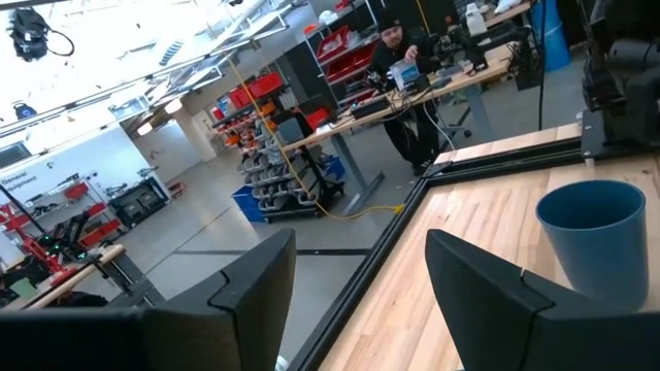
Only counting the approach direction, the dark cup is forward of the fingertip plane by 23.6 centimeters.
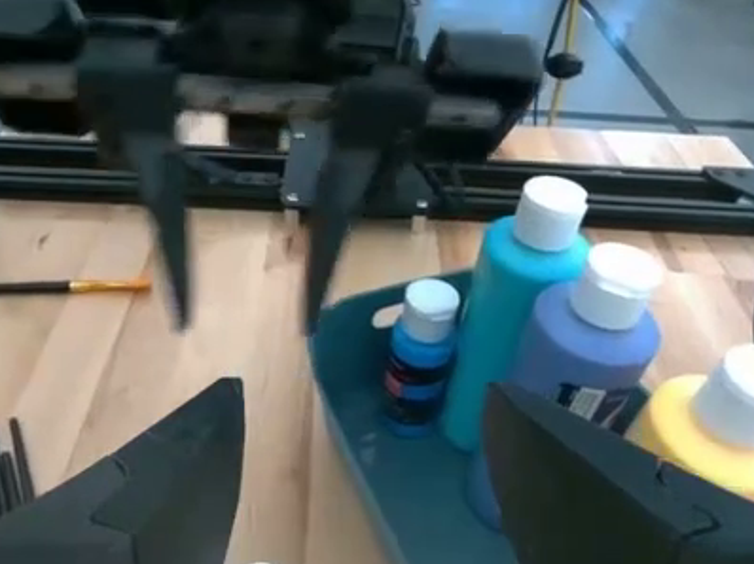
Only counting the approach direction, the yellow bottle seen at (718,421) is forward of the fingertip plane by 7.7 centimeters.
